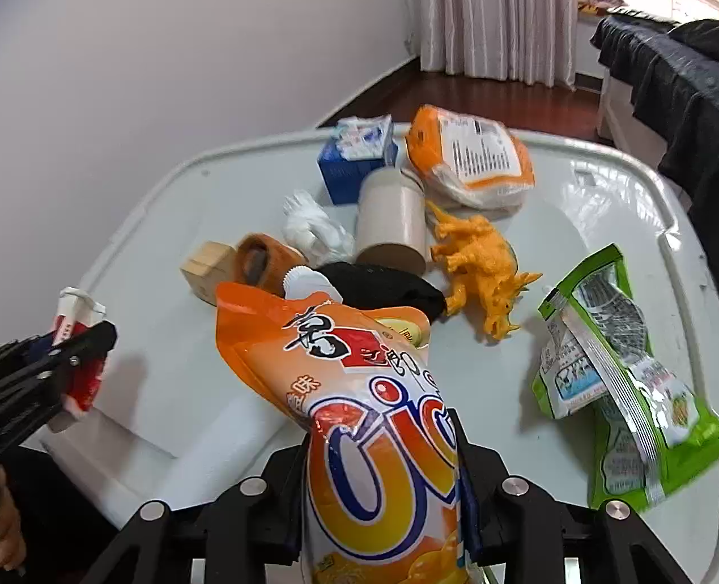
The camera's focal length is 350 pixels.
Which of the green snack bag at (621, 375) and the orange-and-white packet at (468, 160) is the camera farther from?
the orange-and-white packet
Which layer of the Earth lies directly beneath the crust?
The mantle
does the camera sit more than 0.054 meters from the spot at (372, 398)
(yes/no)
yes
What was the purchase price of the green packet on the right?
The photo does not show what the green packet cost, so its price cannot be determined.
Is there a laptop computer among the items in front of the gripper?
No, there is no laptop computer among the items.
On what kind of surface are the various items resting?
A pale, smooth tabletop
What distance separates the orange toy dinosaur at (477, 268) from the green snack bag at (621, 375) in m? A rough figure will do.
0.10 meters
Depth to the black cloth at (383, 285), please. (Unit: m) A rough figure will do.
0.19 meters
